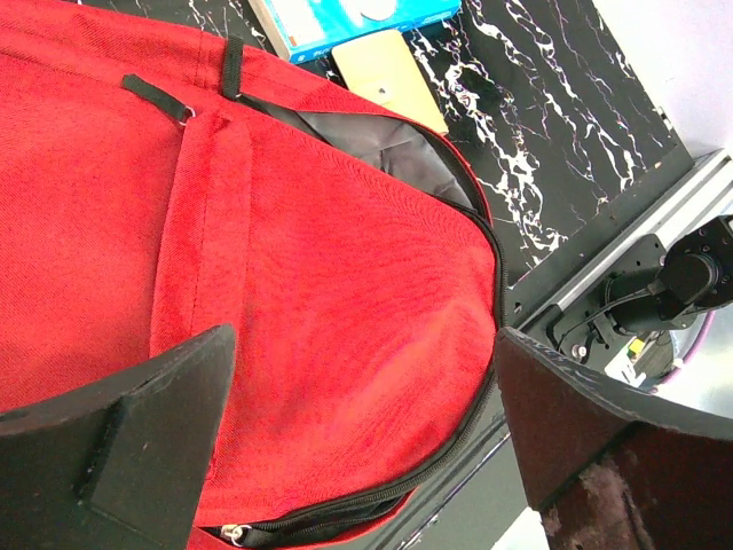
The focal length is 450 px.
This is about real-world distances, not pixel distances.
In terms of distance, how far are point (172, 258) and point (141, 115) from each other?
0.359ft

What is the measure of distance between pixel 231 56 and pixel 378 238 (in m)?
0.164

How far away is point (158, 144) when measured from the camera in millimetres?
287

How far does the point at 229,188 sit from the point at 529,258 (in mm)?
302

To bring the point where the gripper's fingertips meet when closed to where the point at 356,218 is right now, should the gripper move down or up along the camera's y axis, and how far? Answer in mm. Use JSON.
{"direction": "up", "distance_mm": 60}

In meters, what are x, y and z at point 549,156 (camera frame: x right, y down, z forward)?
(0.195, -0.132, 0.479)

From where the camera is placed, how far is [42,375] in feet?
0.775

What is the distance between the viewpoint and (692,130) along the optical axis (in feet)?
1.962

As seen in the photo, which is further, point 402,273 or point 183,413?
point 402,273

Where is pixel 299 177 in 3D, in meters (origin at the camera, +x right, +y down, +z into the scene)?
(-0.046, -0.069, 0.300)

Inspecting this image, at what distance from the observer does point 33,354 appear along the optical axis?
0.235 metres

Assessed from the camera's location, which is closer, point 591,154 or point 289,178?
point 289,178

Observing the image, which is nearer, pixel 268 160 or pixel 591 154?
pixel 268 160

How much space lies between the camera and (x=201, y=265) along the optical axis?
256mm

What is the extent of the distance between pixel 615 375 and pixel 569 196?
0.194 m

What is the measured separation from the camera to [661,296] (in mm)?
395

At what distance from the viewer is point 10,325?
0.767 ft

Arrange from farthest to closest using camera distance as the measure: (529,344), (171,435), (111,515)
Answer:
1. (529,344)
2. (171,435)
3. (111,515)

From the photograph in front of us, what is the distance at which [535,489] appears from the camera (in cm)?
11.3

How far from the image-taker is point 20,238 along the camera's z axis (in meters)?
0.243

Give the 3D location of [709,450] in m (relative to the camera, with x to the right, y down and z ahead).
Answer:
(0.043, 0.022, 0.056)

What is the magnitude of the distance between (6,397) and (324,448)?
170 mm

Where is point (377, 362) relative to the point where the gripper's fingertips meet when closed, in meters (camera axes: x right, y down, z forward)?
(0.007, 0.032, 0.124)

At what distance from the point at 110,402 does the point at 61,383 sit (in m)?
0.199

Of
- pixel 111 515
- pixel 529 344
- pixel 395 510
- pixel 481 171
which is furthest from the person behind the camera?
pixel 481 171

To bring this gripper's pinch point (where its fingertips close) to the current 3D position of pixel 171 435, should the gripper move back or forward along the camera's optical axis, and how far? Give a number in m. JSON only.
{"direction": "back", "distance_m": 0.047}

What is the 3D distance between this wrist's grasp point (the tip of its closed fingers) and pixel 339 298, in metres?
0.133
